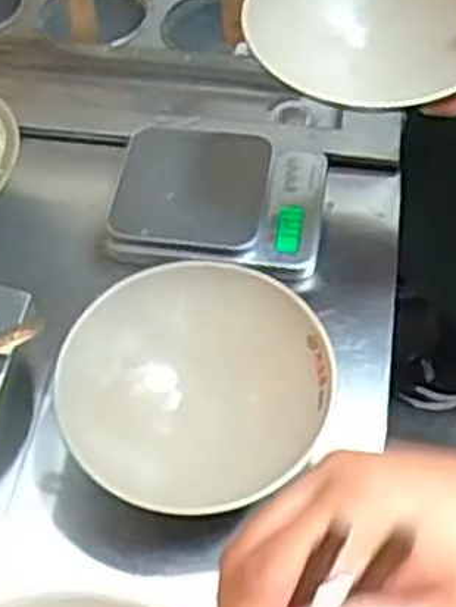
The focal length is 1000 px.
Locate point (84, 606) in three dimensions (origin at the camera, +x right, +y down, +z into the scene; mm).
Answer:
(-69, 144, 496)

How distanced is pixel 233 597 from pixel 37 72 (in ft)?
2.63

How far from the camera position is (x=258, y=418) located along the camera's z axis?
0.76 meters

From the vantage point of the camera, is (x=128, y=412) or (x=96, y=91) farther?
(x=96, y=91)

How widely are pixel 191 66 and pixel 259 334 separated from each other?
1.218 ft

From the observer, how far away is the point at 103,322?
2.678ft

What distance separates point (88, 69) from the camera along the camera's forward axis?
40.91 inches

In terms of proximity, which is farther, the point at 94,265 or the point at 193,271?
the point at 94,265

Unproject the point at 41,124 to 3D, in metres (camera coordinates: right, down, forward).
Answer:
(-0.193, -0.186, 1.025)

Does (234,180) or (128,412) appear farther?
(234,180)

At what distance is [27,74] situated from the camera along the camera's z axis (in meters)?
1.04

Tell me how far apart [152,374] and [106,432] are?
3.21 inches

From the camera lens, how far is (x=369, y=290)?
0.94 meters

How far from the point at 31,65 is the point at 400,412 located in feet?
3.14

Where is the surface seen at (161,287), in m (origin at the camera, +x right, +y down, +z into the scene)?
(-0.055, -0.014, 0.817)

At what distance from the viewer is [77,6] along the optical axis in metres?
1.07

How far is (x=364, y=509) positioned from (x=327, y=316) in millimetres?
543

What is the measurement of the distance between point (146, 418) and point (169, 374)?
55 millimetres

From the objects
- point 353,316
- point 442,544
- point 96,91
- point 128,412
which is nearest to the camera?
point 442,544

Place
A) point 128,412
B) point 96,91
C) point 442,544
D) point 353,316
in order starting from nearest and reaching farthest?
point 442,544 < point 128,412 < point 353,316 < point 96,91

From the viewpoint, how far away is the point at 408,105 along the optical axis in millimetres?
774

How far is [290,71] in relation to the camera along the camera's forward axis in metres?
0.76

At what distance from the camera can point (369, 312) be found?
0.91 meters
